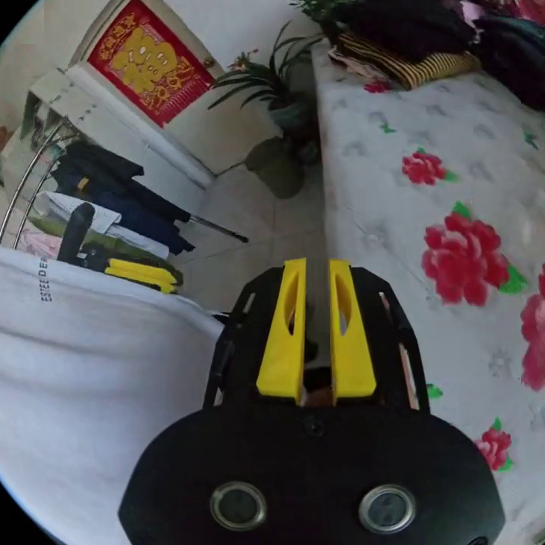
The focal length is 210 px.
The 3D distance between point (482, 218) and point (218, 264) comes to 178 cm.
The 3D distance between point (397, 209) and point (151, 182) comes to 221 cm.
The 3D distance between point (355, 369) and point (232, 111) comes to 206 cm.
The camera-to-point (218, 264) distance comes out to 180 cm.
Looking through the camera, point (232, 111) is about 150 cm away.
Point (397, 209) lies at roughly 30 cm from the camera.
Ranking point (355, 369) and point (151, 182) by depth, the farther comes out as point (151, 182).
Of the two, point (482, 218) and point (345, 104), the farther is point (345, 104).
